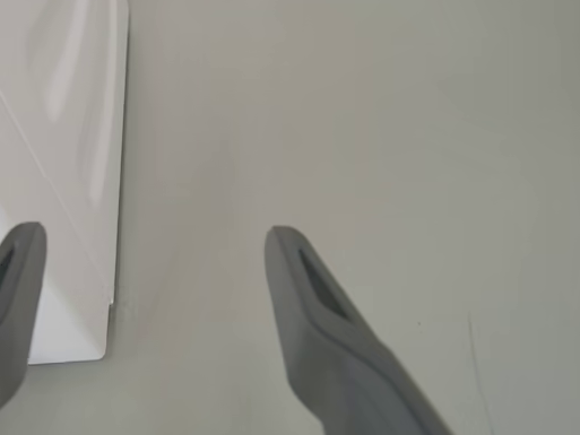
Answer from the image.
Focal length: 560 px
Determine the distance from the surface at 570,329 to the surface at 457,74. -> about 22.6cm
How much distance separates the camera from the surface at 501,151? -> about 46.1cm
What's the z-distance of the surface at 570,329 from the camera? -> about 38.3cm
